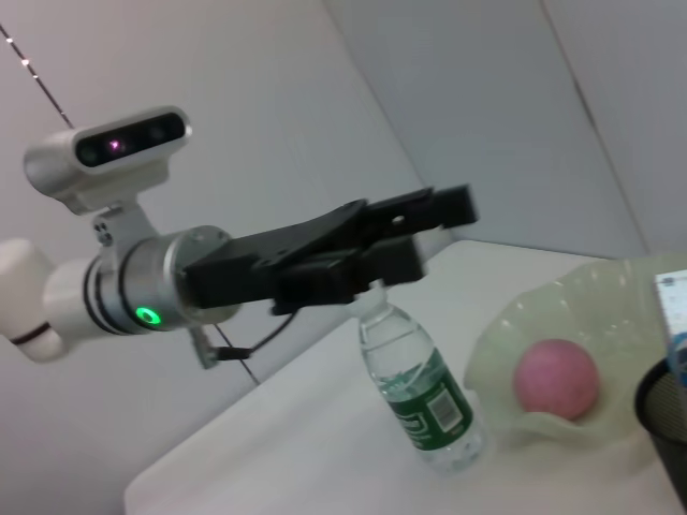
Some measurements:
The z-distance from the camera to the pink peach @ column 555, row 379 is 504 millimetres.
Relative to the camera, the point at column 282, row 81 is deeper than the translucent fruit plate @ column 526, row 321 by 300 millimetres.
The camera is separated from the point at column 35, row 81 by 798 millimetres.
